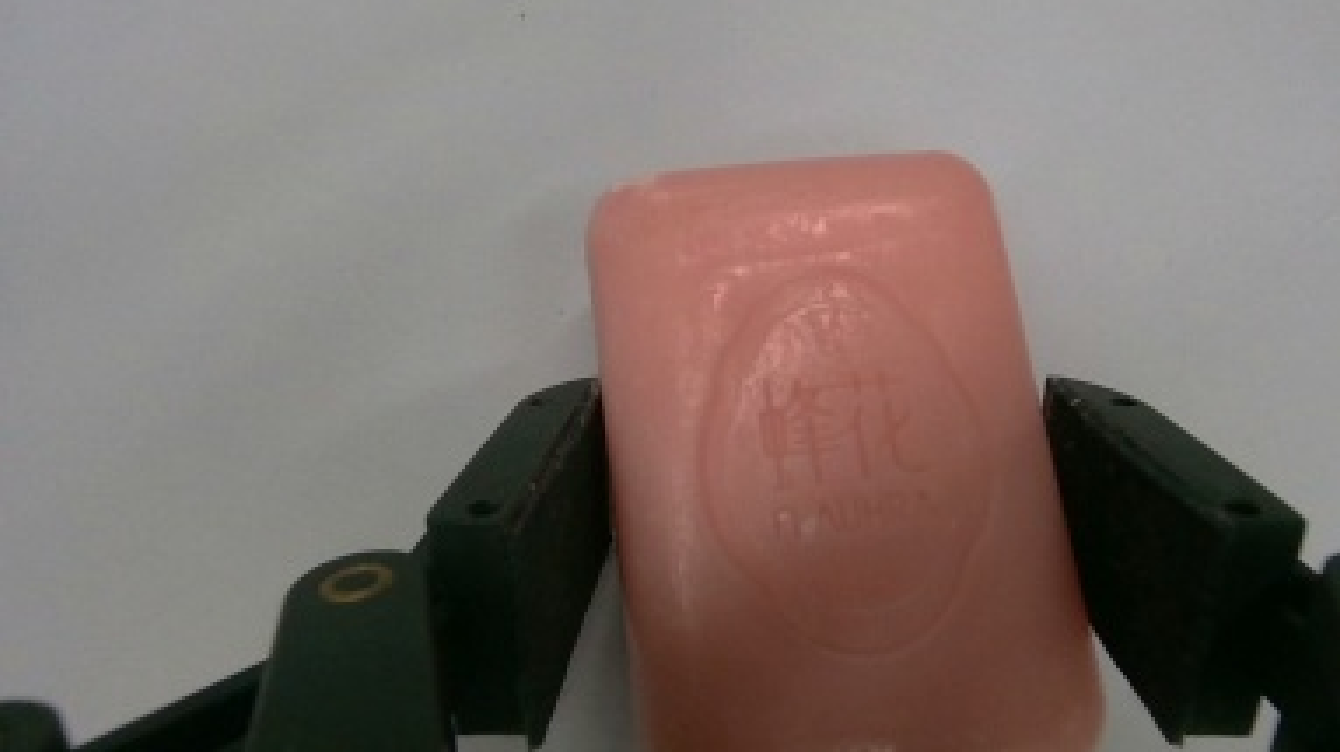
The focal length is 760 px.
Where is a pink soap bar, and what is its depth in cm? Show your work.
Location: (862, 641)
Edge pixels: (618, 508), (1049, 460)
Size in the image = sqrt((1049 - 618)^2 + (508 - 460)^2) = 434 px
Real size ≈ 4.8 cm
Distance = focal length * real size / size in the image = 760 * 4.8 / 434 = 8.4 cm
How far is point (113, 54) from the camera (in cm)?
11.9
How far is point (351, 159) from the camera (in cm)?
11.8
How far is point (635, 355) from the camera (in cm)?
8.3
